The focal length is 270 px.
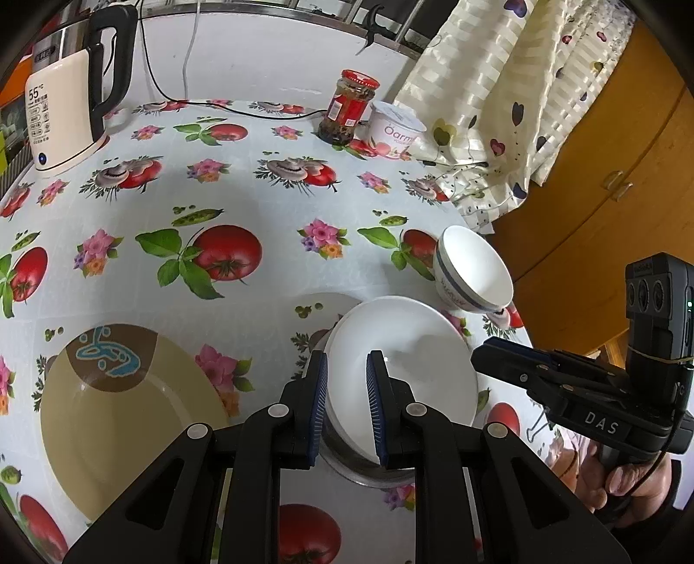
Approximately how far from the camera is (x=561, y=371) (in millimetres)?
146

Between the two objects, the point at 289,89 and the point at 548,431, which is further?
the point at 289,89

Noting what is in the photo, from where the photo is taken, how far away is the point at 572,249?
0.686 meters

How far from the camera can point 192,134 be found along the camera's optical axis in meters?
0.307

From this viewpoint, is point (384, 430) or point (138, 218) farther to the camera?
point (138, 218)

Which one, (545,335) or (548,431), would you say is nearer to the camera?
(548,431)

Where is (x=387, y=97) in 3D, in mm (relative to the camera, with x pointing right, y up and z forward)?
(117, 532, 585)

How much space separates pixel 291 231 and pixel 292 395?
0.693ft

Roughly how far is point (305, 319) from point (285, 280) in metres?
0.042

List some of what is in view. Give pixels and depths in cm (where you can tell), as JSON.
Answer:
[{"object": "tan plate", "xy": [113, 417]}, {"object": "white bowl", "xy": [417, 347], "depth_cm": 18.6}, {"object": "flowered tablecloth", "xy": [243, 187], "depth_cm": 28.1}, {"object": "steel bowl", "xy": [369, 471], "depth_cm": 14.2}]

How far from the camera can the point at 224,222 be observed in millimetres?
246

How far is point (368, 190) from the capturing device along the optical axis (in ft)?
1.211

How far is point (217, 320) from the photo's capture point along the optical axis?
0.194 meters

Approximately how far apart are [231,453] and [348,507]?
0.150 metres

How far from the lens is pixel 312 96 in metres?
0.534

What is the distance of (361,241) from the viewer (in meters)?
0.303

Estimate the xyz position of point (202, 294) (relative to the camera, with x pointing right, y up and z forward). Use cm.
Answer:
(-11.8, -0.3, 19.9)

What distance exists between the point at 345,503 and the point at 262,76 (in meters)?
0.745
